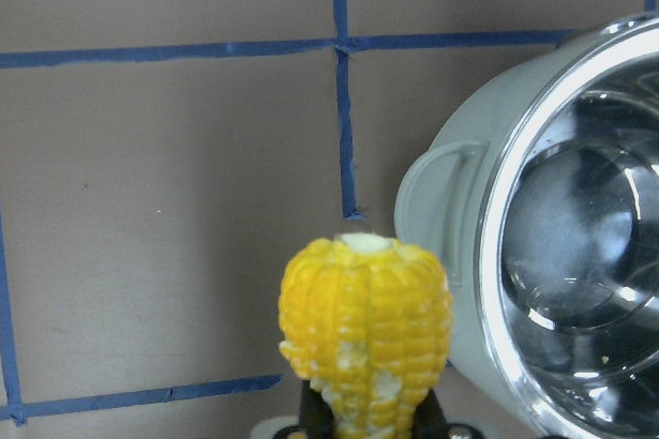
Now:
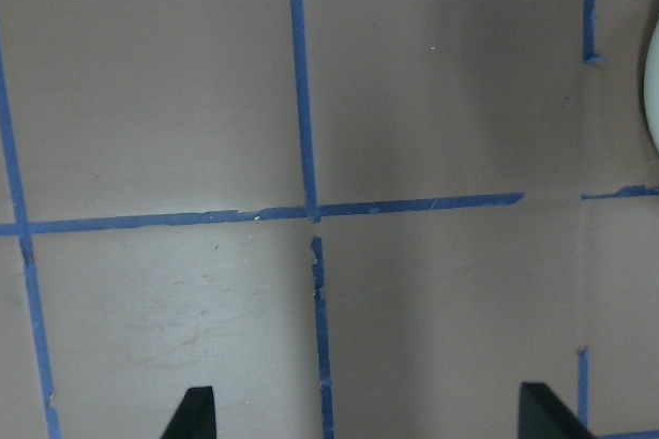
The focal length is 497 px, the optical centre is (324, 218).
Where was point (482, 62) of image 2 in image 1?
[220, 226]
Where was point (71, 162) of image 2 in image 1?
out of view
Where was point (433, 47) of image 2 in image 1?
[158, 212]
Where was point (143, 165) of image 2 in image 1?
out of view
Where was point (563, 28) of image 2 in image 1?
[313, 184]
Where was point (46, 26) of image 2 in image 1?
out of view
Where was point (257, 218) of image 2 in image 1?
out of view
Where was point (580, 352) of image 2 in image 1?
out of view
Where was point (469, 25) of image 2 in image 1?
[200, 185]
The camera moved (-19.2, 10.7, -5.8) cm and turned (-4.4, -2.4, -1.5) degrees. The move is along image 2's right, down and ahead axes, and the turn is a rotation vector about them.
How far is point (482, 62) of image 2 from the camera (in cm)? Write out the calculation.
Match in image 1: (220, 226)
Lens distortion: small
Corrected for the turn = (220, 226) rotated by (4.4, 2.4, 1.5) degrees = (242, 185)
Parallax in x = 242 - 482 = -240 px
Pixels from centre = 242 - 324 = -82 px
Depth = (focal length · move right - pixels from centre · move ahead) / parallax = (497 · (-19.2) - (-82) · (-5.8)) / (-240) = (-9542.4 - 475.6) / (-240) = -10018 / (-240) = 41.7 cm
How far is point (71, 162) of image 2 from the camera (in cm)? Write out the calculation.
Match in image 1: out of view, so can't triangulate
Depth by eye ≈ 40.3 cm
